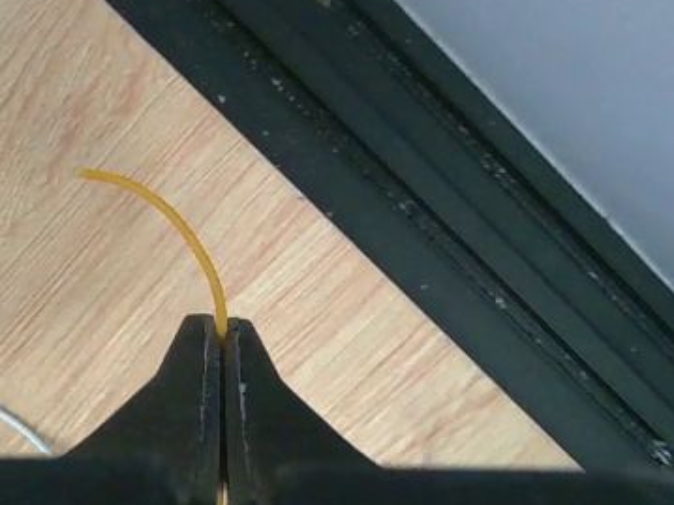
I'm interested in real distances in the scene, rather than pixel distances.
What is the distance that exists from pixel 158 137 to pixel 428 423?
113 mm

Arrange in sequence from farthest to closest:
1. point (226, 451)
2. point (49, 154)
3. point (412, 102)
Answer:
1. point (412, 102)
2. point (49, 154)
3. point (226, 451)

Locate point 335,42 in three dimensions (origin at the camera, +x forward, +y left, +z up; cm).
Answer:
(22.1, 0.1, 6.3)

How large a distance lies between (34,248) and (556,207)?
0.535ft

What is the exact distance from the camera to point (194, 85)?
0.208 meters

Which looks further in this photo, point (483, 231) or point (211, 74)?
point (483, 231)

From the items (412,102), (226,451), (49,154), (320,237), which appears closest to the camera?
(226,451)

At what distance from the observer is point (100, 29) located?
18.7cm

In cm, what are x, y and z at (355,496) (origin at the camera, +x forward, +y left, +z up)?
(3.3, -0.1, -1.1)

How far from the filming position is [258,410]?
9.4cm

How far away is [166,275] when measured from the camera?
197mm

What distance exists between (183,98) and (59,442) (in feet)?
0.325

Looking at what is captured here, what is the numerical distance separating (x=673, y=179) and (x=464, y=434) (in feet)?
0.305

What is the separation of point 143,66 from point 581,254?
15.2 centimetres

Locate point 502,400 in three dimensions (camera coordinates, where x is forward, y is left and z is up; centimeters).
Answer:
(22.5, -4.8, -4.4)

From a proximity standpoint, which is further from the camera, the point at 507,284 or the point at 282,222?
the point at 507,284

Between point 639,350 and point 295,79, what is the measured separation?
0.464ft

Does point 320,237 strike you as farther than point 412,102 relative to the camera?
No

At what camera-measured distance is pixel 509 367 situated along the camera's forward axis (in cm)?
23.4

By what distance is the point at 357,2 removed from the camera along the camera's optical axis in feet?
0.749

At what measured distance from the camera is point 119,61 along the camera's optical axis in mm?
189

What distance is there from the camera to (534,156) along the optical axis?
0.819ft

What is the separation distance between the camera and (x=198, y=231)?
19.8 centimetres
